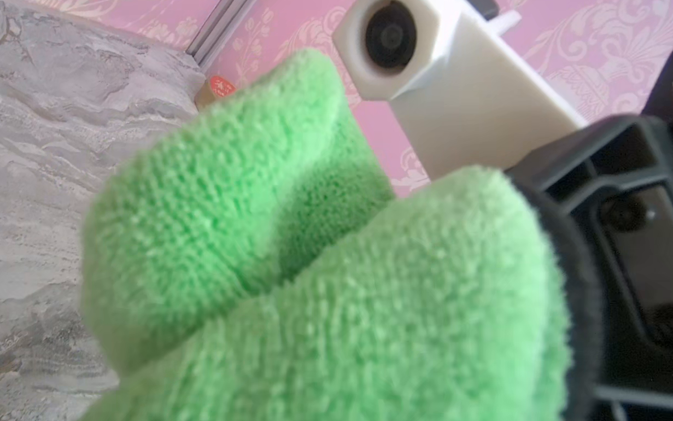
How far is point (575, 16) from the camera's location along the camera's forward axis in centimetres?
57.3

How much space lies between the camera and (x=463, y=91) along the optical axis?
0.452 feet

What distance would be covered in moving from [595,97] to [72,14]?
72.2 centimetres

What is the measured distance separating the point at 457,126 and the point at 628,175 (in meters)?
0.07

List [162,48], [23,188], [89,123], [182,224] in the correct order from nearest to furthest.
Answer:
1. [182,224]
2. [23,188]
3. [89,123]
4. [162,48]

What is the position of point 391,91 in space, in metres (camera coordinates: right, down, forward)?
(0.018, -0.040, 0.145)

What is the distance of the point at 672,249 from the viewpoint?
0.09 meters

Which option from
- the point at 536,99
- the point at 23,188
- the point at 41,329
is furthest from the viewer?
the point at 23,188

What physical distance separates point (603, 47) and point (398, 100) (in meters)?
0.54

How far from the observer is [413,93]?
147 mm

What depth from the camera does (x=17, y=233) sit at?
0.810 feet

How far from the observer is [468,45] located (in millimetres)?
129

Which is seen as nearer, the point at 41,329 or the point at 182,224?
the point at 182,224

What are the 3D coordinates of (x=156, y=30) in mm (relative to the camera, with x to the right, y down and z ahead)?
(-318, -296, 625)

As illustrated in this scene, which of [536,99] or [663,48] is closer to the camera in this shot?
[536,99]

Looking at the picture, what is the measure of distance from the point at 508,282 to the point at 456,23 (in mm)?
99

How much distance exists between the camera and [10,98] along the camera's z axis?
12.14 inches

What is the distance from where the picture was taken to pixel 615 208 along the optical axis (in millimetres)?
90

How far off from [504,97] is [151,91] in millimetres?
510

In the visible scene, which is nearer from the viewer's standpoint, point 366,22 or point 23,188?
point 366,22

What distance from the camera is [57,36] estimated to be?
41.0cm

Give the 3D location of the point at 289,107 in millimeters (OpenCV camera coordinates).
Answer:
(-8, -16, 64)

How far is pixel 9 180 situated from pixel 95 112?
15.2cm
